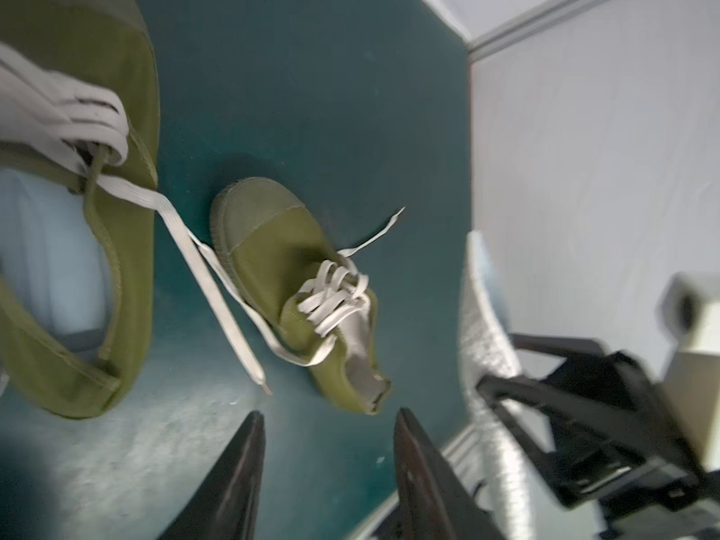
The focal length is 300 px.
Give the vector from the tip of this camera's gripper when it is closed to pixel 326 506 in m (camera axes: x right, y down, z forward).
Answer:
(-0.031, 0.212, 0.264)

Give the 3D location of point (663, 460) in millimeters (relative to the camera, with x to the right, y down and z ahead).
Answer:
(152, 90, 172)

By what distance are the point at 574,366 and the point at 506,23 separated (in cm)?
60.4

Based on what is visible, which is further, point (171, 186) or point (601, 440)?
point (171, 186)

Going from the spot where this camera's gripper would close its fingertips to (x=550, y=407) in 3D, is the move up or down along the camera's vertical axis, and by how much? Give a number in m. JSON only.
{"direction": "down", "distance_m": 0.029}

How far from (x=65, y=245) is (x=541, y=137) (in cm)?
70.6

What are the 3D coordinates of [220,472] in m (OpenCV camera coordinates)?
(-0.033, 0.044, 0.069)

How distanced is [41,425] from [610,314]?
740 mm

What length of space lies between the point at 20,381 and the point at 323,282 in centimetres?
19.2

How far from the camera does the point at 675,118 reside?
497mm

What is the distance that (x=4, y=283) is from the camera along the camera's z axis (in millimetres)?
122

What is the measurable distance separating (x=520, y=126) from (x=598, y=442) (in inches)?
22.78

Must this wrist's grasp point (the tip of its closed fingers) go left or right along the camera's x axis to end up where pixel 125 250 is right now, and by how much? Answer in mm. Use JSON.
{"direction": "left", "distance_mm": 124}

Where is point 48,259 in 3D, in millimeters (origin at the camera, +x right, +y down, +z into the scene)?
(-186, -6, 160)

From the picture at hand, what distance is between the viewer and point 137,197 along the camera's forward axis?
0.158 metres

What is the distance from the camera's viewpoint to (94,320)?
0.577ft

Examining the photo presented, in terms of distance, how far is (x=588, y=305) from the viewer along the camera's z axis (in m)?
0.584

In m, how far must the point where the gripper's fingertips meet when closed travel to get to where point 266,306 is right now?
0.172

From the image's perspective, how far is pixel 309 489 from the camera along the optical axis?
339mm

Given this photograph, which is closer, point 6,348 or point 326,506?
point 6,348

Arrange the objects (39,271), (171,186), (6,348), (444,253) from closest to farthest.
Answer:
(6,348), (39,271), (171,186), (444,253)

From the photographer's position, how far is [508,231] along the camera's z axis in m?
0.648

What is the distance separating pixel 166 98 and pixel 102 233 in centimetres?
13.4

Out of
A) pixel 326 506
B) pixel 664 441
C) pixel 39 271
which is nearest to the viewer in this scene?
pixel 39 271

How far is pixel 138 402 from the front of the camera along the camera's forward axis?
0.212m

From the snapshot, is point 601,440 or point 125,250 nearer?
point 125,250

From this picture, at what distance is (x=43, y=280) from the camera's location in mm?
158
